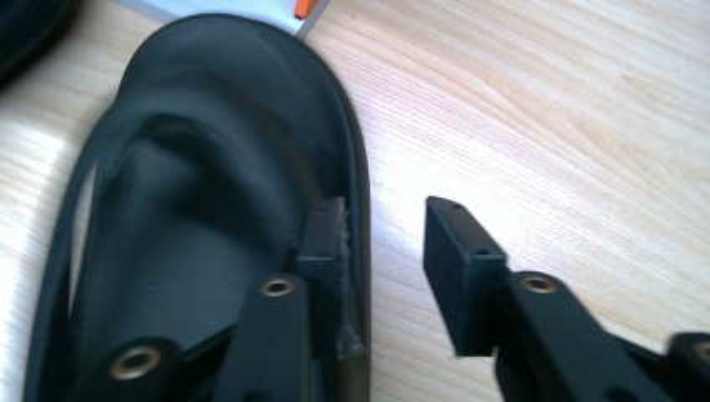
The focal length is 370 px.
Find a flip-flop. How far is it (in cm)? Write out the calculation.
Position in the image: (218, 183)
Endpoints: (62, 208), (367, 208)
Span in the image = 367 − 62 = 305 px
Actual span ≈ 13.1 cm
Depth = focal length × actual span ÷ span in the image = 370 × 13.1 ÷ 305 = 15.9 cm
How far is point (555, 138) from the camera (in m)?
0.208
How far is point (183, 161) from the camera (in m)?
0.166
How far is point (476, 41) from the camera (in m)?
0.226
